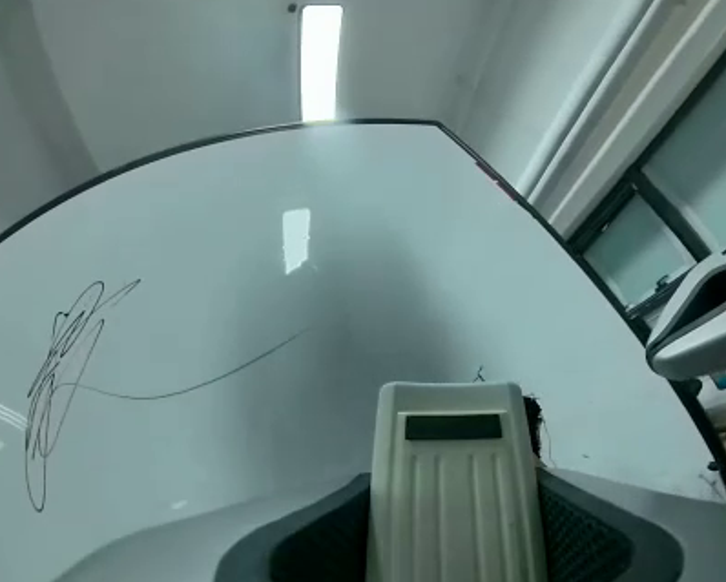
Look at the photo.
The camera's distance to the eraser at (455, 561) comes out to 50 mm.
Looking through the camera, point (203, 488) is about 165 mm away.
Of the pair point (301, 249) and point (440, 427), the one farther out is point (301, 249).
